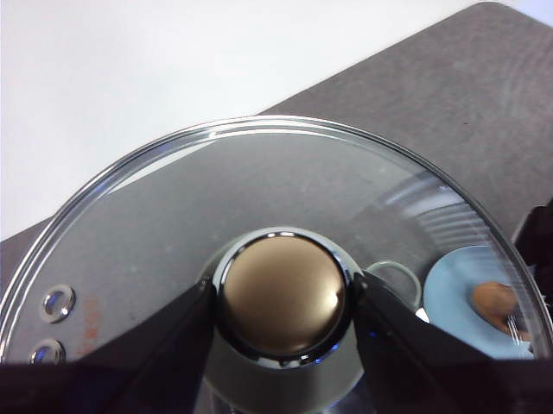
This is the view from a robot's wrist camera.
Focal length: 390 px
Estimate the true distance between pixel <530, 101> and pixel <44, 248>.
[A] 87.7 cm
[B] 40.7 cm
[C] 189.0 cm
A
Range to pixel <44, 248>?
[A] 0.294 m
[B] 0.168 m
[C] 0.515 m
B
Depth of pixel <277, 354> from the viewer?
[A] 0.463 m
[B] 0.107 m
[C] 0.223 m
B
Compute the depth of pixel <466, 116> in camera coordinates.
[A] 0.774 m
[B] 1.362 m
A
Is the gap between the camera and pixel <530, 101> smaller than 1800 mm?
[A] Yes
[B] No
A
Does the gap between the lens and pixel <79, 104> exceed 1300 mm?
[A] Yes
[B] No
B
